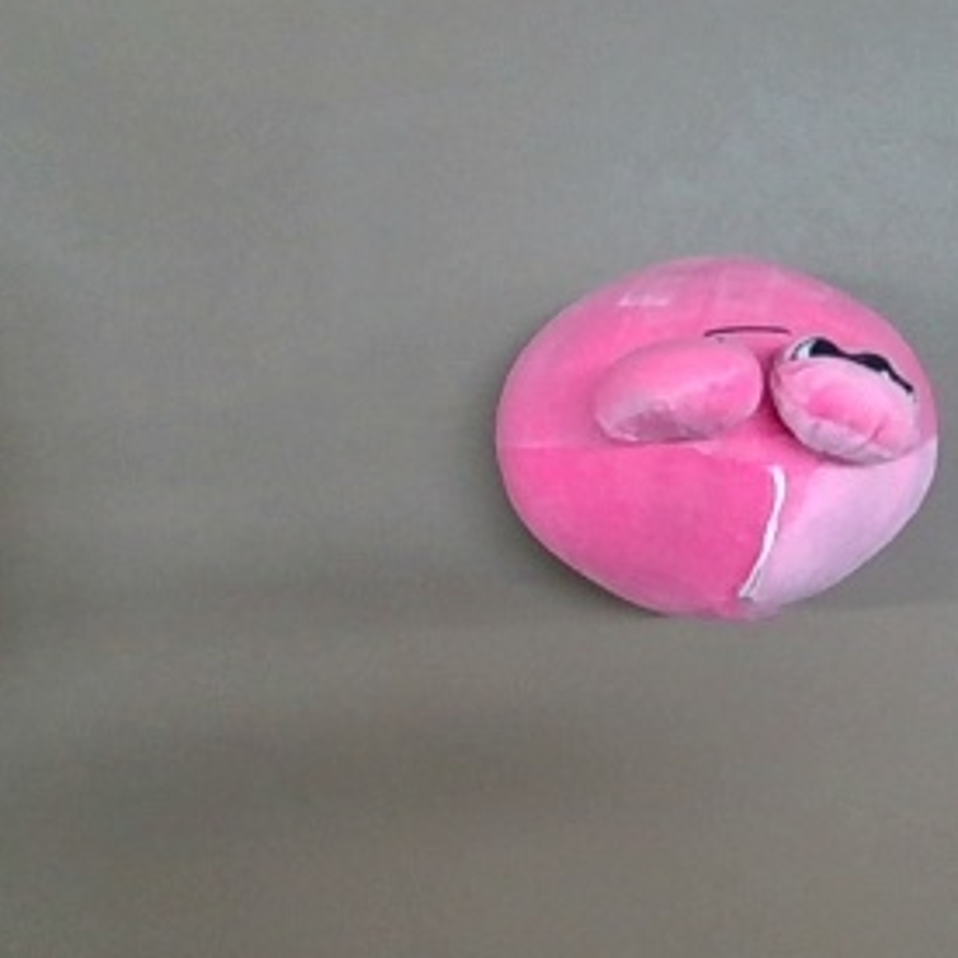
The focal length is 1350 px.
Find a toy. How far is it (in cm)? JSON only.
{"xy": [720, 456], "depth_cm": 50.3}
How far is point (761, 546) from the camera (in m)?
0.522
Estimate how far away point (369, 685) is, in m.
0.678
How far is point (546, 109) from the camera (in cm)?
63.3
